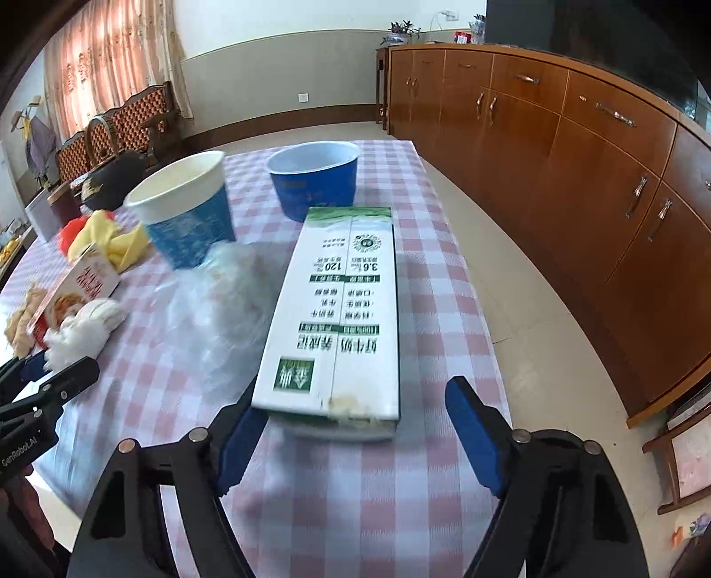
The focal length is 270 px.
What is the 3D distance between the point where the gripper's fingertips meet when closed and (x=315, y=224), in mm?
92

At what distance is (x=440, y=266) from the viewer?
18.5 cm

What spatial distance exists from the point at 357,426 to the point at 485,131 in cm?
122.0

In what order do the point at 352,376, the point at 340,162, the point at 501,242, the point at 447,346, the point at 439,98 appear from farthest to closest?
1. the point at 439,98
2. the point at 501,242
3. the point at 340,162
4. the point at 447,346
5. the point at 352,376

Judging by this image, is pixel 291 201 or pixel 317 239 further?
pixel 291 201

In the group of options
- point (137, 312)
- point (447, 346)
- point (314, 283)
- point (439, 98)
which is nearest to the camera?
point (314, 283)

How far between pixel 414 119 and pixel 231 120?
1655mm

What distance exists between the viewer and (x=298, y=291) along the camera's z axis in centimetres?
12.1

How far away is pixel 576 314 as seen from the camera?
692mm

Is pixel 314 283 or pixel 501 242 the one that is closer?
pixel 314 283

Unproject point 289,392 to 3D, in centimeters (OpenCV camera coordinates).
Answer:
(-2.4, 3.1, 9.2)

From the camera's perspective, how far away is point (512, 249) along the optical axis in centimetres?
92.5

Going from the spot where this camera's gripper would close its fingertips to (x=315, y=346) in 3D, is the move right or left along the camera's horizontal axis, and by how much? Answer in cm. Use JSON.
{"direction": "left", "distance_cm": 1.8}

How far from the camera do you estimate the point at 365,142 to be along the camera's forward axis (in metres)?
0.37

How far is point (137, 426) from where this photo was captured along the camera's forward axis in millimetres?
110

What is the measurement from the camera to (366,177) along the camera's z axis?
282 millimetres

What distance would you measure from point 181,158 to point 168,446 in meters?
2.63

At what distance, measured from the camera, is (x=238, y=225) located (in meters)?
0.23

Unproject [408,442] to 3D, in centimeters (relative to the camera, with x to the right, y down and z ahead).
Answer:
(2.3, 6.2, 11.2)

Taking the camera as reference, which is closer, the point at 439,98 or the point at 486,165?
the point at 486,165

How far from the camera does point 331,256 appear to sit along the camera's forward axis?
13.5cm

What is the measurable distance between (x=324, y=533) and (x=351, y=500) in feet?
0.07

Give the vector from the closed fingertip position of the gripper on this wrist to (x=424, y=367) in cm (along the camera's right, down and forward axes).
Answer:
(3.3, -0.5, 0.7)

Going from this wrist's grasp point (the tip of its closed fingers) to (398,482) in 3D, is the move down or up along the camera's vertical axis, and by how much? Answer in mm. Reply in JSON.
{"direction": "down", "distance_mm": 40}

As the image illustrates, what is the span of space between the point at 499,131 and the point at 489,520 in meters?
1.17

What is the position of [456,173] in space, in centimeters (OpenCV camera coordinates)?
(49.5, -67.3, 119.8)

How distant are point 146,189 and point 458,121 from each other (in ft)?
4.41
